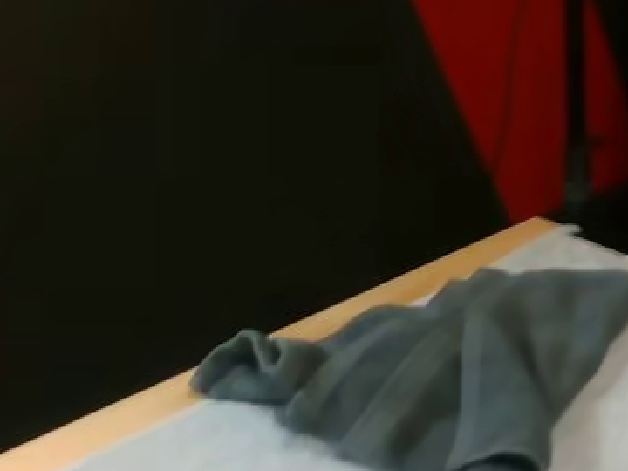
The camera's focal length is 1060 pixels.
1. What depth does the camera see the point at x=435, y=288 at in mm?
roughly 964 millimetres
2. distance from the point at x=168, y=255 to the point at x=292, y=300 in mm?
roughly 207 millimetres
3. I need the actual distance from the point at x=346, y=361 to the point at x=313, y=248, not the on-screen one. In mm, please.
roughly 649 millimetres
